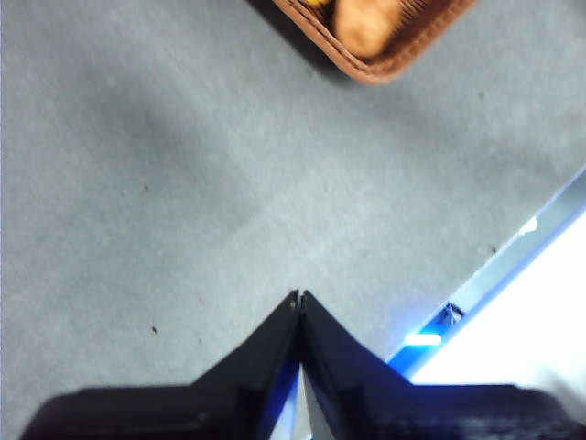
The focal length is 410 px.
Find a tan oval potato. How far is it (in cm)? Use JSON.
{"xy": [364, 23], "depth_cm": 38.0}
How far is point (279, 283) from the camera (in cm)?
37.1
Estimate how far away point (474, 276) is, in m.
0.399
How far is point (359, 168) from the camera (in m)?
0.404
